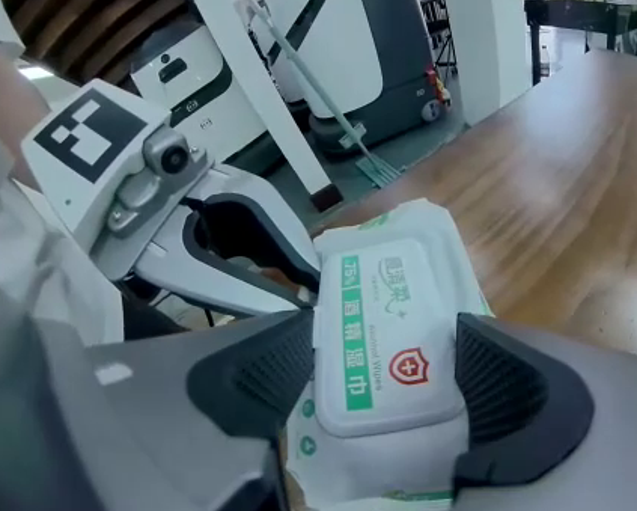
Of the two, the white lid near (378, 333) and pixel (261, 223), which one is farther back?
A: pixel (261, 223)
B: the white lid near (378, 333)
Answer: A: pixel (261, 223)
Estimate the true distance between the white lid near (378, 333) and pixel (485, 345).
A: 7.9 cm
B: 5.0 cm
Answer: B: 5.0 cm
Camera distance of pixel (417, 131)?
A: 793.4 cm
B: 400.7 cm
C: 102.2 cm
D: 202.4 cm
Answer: C: 102.2 cm
